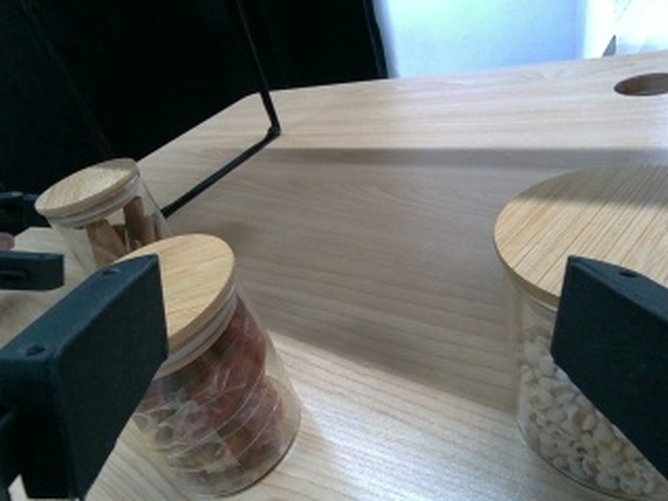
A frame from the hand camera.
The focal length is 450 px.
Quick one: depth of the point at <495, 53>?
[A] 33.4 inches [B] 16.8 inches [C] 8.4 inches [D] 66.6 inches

D

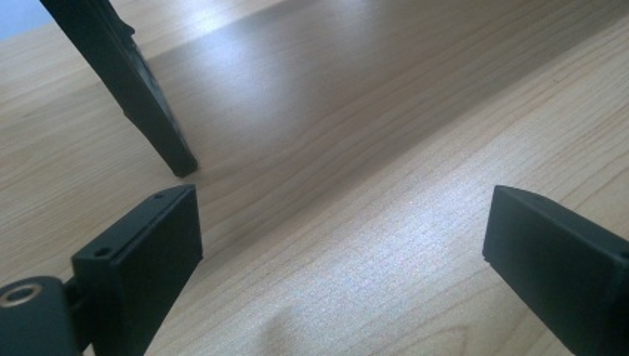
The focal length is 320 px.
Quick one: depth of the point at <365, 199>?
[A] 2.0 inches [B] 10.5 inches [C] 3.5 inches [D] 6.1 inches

D

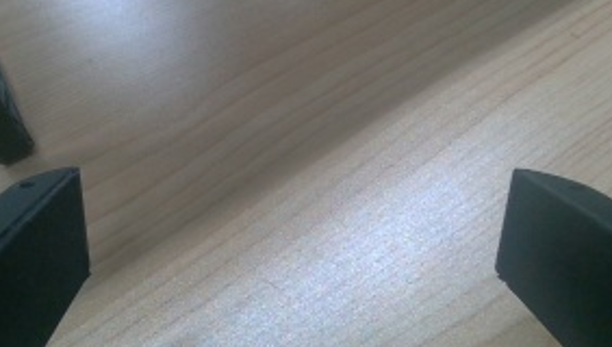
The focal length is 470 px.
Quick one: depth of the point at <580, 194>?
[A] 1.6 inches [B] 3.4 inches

B

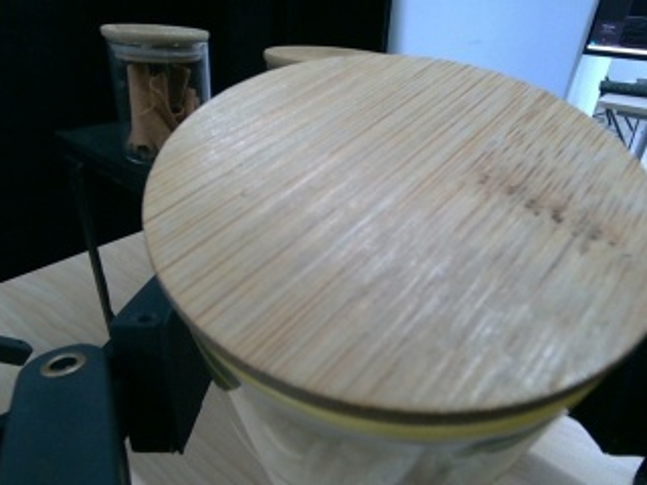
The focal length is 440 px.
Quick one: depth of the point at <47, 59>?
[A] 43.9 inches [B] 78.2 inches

A

